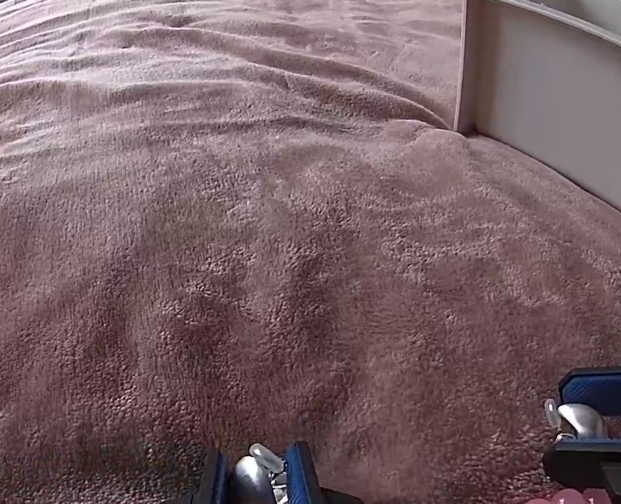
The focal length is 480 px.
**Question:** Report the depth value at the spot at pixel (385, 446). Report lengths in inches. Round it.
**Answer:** 5 inches.

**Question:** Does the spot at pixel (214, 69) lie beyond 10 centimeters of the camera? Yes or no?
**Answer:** Yes.

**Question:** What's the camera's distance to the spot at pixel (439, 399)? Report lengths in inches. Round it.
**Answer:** 5 inches.

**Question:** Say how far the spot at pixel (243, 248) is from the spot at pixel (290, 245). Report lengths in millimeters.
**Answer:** 17 millimeters.

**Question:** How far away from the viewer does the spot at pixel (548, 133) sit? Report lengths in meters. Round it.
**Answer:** 0.26 meters.

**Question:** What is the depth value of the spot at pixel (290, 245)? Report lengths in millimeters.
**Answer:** 172 millimeters.

